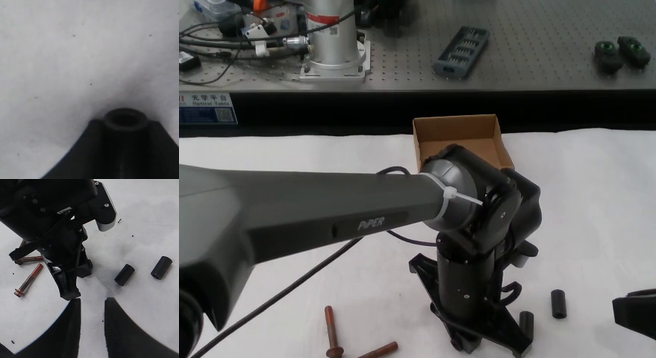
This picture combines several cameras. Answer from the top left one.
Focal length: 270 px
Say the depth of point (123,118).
About 0.114 meters

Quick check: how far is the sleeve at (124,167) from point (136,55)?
About 0.045 meters

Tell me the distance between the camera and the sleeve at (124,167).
About 0.108 meters

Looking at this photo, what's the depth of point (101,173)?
About 0.105 meters

